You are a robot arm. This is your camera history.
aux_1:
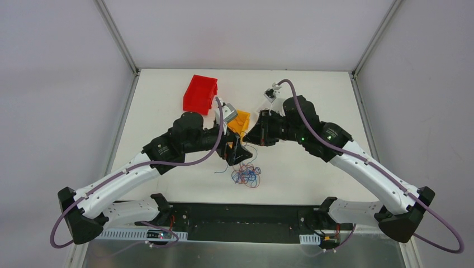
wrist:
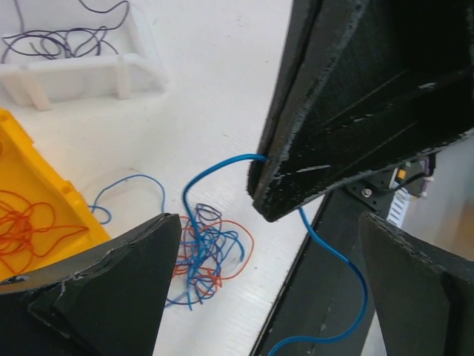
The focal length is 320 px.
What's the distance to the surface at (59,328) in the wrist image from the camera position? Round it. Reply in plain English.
The distance from the camera to the surface at (59,328) in the wrist image comes out to 7 cm.

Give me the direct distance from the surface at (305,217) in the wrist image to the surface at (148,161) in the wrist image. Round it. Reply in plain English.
The estimated distance from the surface at (148,161) in the wrist image to the surface at (305,217) in the wrist image is 22 cm.

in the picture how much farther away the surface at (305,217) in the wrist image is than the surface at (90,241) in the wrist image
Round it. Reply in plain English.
Relative to the surface at (90,241) in the wrist image, the surface at (305,217) in the wrist image is further back by 11 cm.

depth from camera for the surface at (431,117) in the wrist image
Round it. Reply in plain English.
The z-distance from the camera to the surface at (431,117) in the wrist image is 11 cm.

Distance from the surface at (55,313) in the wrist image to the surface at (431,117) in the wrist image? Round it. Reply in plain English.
The direct distance between the surface at (431,117) in the wrist image and the surface at (55,313) in the wrist image works out to 12 cm.

